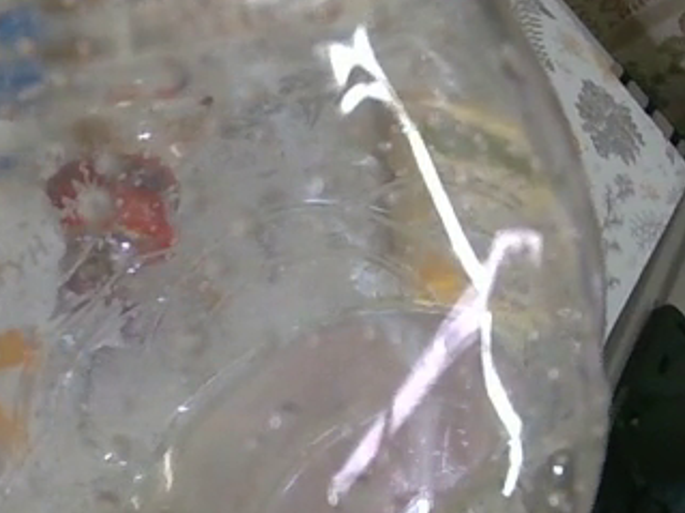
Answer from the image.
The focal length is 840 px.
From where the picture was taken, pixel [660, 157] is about 60.2 centimeters away.
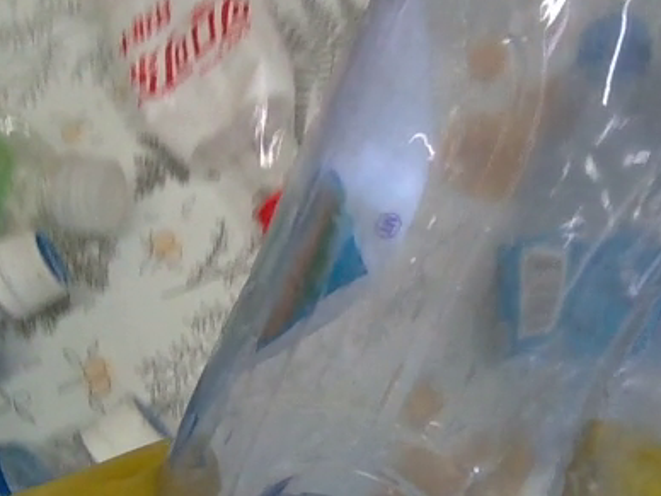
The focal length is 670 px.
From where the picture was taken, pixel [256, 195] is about 29.5 centimeters away.
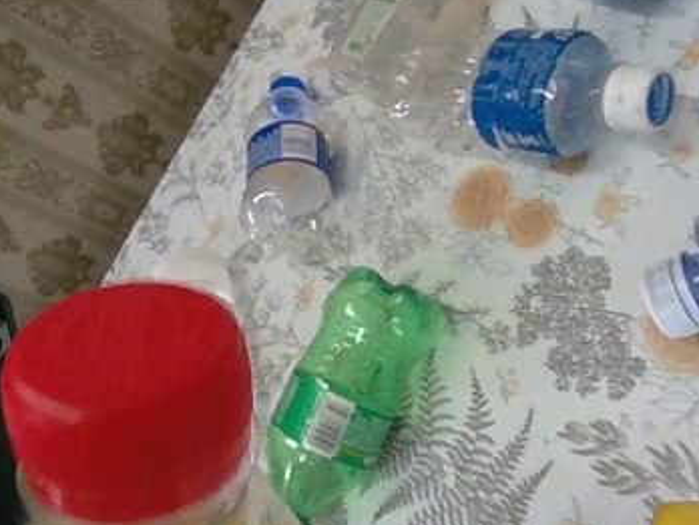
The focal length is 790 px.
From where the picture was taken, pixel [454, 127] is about 49.8 centimeters away.
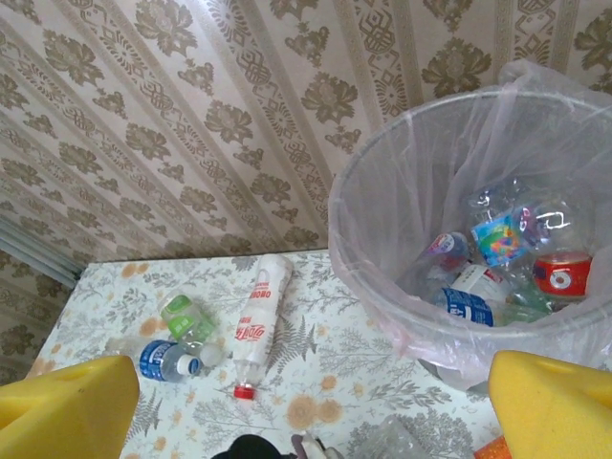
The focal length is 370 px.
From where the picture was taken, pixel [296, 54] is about 40.4 centimeters away.
